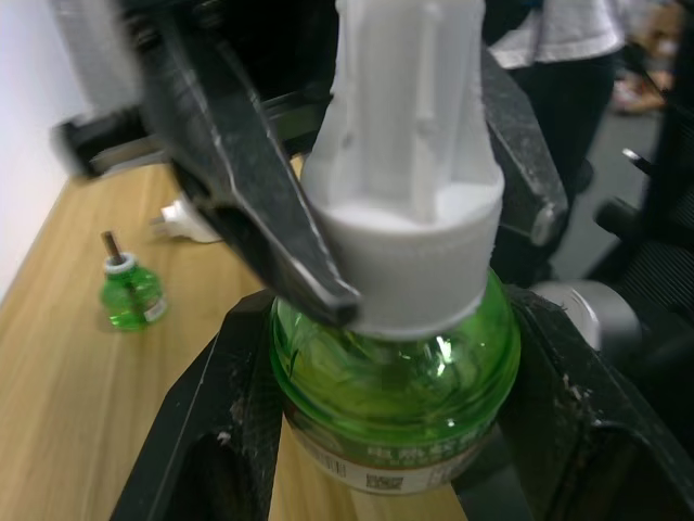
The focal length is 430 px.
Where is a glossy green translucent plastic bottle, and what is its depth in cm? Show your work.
Location: (394, 417)
Edges: (285, 404), (515, 373)
Size in pixels = sqrt((515 - 285)^2 + (404 - 373)^2) = 232 px
True size ≈ 3.7 cm
Distance from the camera = focal length * true size / size in pixels = 430 * 3.7 / 232 = 6.9 cm
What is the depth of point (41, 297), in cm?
35.3
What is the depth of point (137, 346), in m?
0.306
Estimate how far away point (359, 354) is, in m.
0.064
